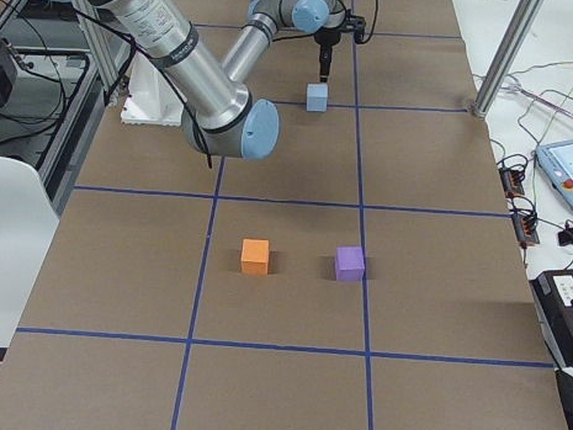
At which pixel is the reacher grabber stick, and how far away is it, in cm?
(512, 83), 167.8 cm
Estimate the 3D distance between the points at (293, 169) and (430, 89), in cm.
57.8
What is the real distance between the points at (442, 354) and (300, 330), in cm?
31.8
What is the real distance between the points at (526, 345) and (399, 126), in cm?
71.0
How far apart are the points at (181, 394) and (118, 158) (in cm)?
71.1
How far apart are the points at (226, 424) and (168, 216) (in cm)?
54.4
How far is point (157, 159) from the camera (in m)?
1.33
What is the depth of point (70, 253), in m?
1.15
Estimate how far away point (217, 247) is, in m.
1.16
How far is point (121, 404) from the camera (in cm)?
93.9
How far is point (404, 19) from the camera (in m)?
1.74
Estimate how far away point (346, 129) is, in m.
1.40
